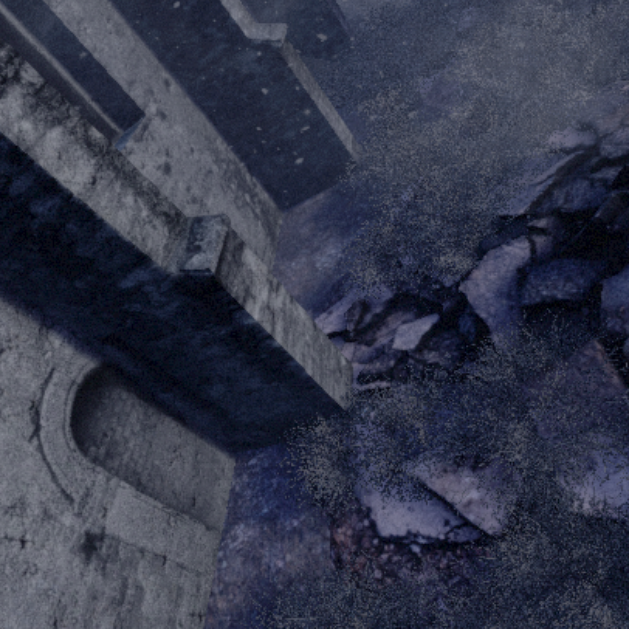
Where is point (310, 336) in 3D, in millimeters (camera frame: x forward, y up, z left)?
(4333, -192, 51)

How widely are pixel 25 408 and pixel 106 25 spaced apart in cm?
466

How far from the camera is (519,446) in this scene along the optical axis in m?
3.37

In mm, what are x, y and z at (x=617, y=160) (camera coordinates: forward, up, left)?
(4269, 1260, -2439)

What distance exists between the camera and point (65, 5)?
510 cm

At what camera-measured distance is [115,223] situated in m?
3.06

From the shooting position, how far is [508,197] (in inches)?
192

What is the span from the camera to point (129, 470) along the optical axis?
4.02 metres

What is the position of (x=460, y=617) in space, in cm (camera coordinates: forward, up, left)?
(302, -176, -83)

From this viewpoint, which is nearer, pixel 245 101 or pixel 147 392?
pixel 147 392

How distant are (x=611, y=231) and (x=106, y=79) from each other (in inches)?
206

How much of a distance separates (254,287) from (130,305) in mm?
944

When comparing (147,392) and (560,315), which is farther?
(147,392)

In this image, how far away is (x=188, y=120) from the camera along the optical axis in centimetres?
649

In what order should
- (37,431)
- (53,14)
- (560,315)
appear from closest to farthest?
(37,431) → (560,315) → (53,14)

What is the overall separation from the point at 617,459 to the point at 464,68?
220 inches

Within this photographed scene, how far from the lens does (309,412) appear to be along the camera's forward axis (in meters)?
4.53

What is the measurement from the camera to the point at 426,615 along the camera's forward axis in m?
3.28

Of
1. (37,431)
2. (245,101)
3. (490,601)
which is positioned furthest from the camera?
(245,101)

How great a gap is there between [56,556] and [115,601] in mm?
610

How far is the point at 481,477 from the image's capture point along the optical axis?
3.49m

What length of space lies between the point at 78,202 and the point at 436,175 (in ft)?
12.9

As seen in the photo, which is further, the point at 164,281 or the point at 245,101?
the point at 245,101
